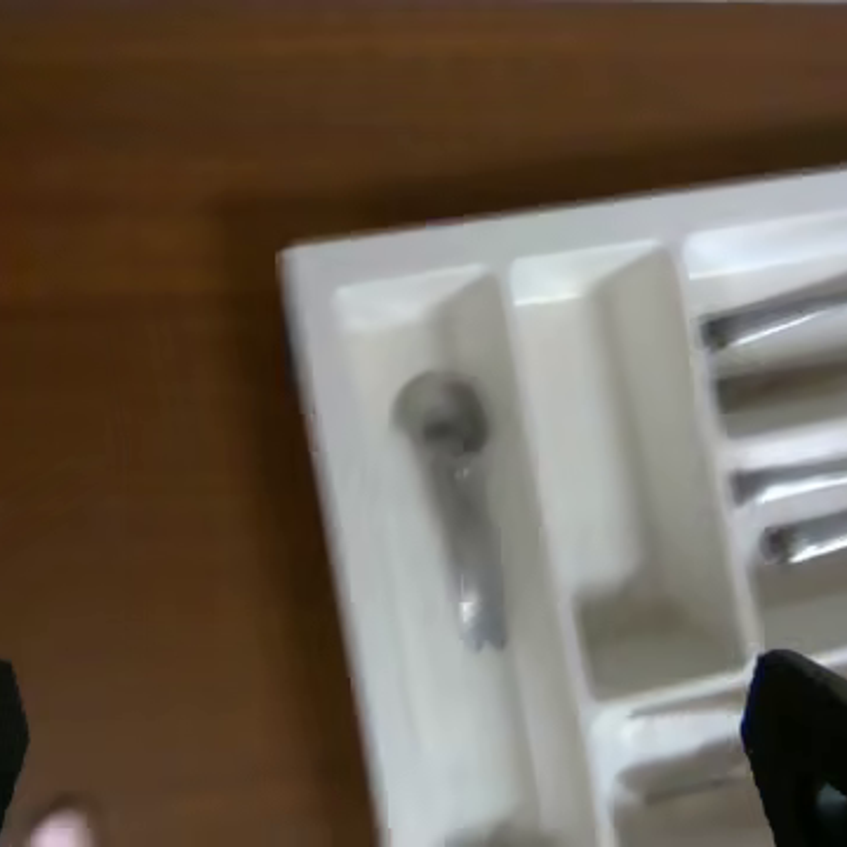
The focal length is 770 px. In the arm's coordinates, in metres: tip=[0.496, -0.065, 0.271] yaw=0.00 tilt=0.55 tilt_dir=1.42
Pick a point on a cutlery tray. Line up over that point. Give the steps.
Cutlery tray: at (554, 302)
Where the gripper would land: (336, 549)
Gap right in the picture ≈ 0.108 m
Gap up in the picture ≈ 0.121 m
Picture right, in the arm's axes = (cos(yaw), sin(yaw)) = (cos(0.00), sin(0.00)) = (1.000, 0.000)
Picture up, in the arm's axes = (-sin(yaw), cos(yaw)) = (0.000, 1.000)
Move = gap right × picture right + gap up × picture up = 0.108 × (1.000, 0.000) + 0.121 × (0.000, 1.000) = (0.108, 0.121) m
New position = tip + move = (0.496, -0.065) + (0.108, 0.121) = (0.604, 0.056) m
Distance to move = √(0.108² + 0.121²) = 0.162 m
Lined up before the move (within 0.02 m)? 0.162 ≥ 0.02, so no
